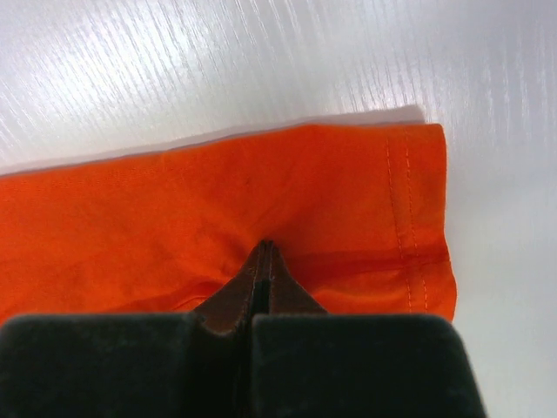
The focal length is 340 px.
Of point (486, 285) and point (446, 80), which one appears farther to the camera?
point (486, 285)

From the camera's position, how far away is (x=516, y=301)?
0.543 ft

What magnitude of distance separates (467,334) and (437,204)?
3.51 inches

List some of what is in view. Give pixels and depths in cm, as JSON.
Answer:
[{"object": "stitched hem", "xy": [405, 209], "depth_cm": 13.4}]

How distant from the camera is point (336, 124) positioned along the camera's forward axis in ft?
0.407

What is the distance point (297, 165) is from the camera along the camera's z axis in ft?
0.421

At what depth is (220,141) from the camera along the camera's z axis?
12.7 centimetres

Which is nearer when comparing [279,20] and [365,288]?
[279,20]

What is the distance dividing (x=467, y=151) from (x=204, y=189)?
102mm

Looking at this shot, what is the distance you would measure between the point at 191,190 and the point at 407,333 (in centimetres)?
11.4

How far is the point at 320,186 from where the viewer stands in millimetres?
132

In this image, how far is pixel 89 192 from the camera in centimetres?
13.7

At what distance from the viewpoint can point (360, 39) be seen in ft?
0.363

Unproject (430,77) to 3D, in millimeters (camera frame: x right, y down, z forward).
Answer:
(51, -45, 116)

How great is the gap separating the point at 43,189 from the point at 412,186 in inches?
5.78

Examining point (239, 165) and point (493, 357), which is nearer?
point (239, 165)

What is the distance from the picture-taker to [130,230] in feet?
0.479

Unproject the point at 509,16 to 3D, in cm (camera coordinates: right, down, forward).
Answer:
(7.2, -6.1, 10.6)
